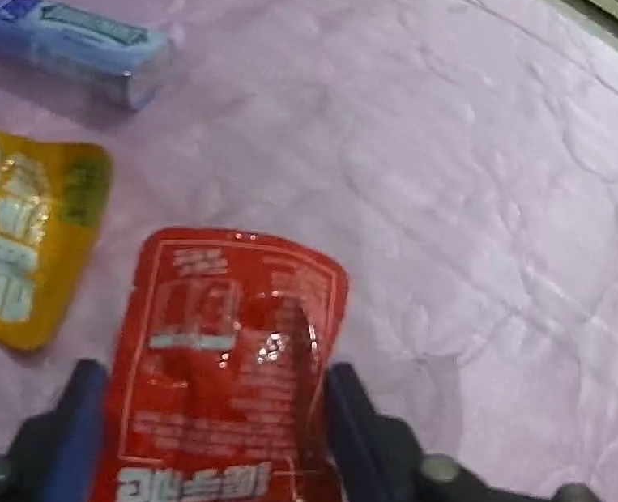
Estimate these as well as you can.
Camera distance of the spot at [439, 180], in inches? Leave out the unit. 6.0
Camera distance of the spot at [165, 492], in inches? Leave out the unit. 3.7
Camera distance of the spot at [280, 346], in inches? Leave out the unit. 4.4
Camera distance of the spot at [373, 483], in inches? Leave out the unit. 3.1
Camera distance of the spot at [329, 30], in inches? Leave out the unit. 7.0
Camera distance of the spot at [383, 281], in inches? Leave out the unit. 5.2
